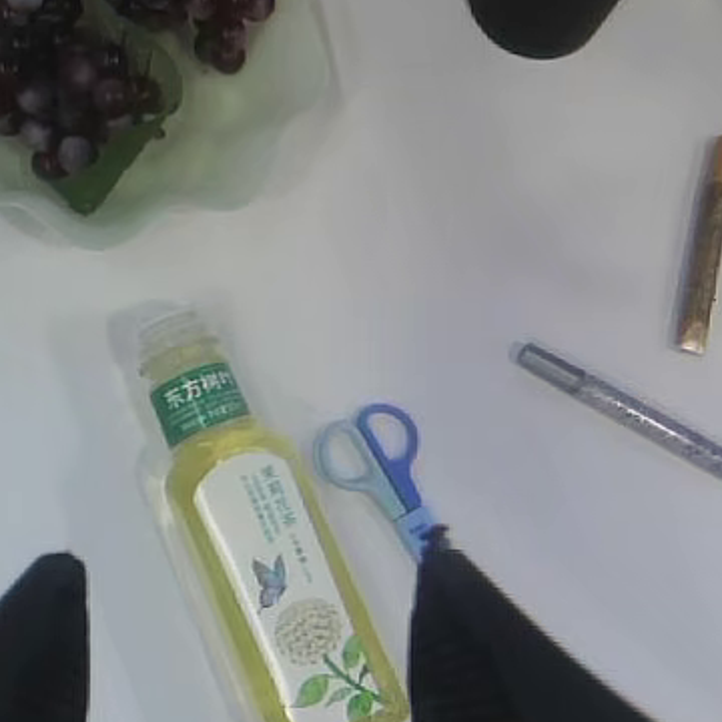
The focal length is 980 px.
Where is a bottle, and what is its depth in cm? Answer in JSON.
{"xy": [323, 686], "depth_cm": 40.3}
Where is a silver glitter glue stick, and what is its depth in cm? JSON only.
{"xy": [614, 404], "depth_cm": 50.2}
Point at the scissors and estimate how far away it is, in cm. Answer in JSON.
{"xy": [386, 480], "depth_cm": 48.5}
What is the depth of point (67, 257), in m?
0.51
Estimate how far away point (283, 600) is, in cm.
41.1
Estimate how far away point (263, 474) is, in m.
0.42
